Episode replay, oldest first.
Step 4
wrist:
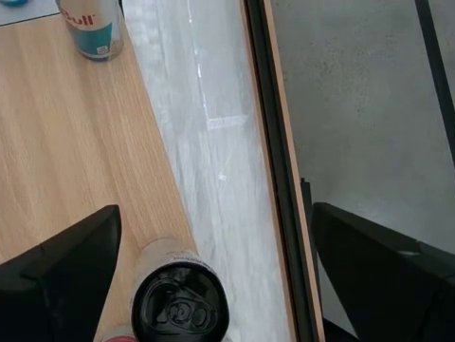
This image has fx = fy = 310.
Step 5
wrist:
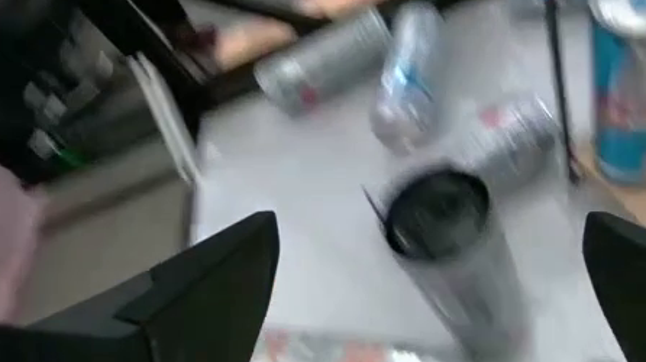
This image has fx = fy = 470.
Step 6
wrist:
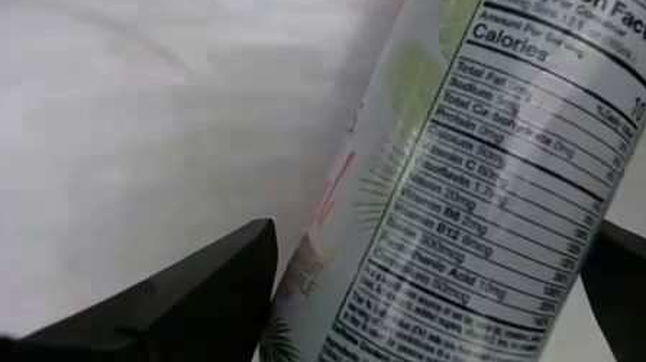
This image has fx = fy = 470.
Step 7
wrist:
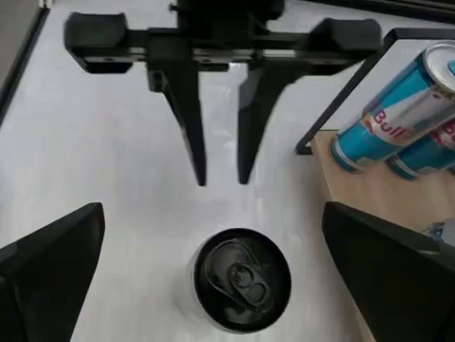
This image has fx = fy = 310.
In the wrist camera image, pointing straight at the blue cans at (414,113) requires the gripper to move up.
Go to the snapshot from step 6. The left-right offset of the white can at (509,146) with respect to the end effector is 0.7 cm to the right.
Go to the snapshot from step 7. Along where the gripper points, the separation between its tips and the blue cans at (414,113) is 14.2 cm.
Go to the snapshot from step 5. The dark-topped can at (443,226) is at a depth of 22.0 cm.
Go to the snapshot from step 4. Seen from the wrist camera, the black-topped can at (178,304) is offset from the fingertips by 1.4 cm to the left.
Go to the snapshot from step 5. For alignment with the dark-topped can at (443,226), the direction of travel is right.
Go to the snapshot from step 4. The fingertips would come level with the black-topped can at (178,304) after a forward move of 3.2 cm.
